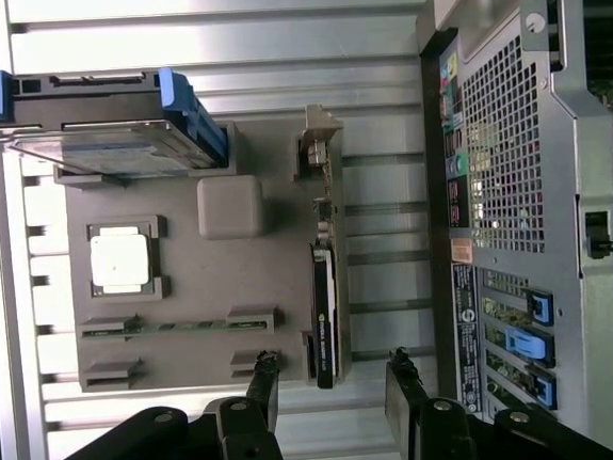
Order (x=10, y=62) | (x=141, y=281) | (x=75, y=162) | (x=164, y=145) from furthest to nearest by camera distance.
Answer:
(x=10, y=62) → (x=141, y=281) → (x=75, y=162) → (x=164, y=145)

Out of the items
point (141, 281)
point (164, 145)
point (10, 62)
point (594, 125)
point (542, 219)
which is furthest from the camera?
point (10, 62)

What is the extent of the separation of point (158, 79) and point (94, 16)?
0.217 metres

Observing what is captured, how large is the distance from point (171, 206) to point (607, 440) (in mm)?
305

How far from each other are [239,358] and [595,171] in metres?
0.259

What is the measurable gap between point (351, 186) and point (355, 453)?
0.723 ft

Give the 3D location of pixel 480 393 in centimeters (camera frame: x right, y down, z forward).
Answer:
(13.7, 12.9, 32.3)

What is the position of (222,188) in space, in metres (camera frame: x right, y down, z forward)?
(-0.038, -0.019, 0.193)

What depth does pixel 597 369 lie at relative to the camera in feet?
0.569

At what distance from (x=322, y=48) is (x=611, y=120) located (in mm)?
227

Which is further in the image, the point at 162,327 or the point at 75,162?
the point at 162,327

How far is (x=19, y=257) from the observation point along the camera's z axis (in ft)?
1.112

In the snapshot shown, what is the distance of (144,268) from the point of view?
316 millimetres

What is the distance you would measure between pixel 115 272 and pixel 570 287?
29.3 cm

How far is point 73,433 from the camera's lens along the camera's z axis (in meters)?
0.341

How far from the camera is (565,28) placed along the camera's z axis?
0.188 metres

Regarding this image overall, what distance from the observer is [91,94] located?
0.602 feet

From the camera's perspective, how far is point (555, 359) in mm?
194

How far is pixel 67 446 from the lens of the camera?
34.1 centimetres

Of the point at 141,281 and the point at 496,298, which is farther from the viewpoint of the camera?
the point at 141,281

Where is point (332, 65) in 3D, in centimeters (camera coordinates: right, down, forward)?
(2.1, -13.2, 34.1)

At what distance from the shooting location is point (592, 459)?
0.267ft

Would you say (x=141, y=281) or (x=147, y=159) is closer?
(x=147, y=159)
